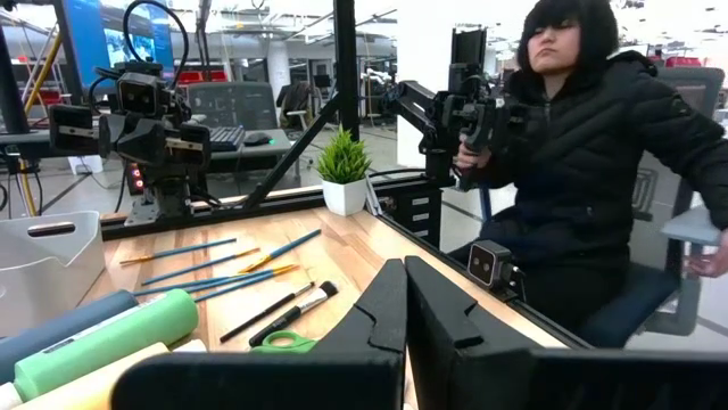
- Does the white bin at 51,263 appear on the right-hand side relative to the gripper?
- No
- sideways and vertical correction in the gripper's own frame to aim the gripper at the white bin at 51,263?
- Left: 13.6 in and down: 5.2 in
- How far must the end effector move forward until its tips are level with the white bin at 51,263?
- 9.7 in
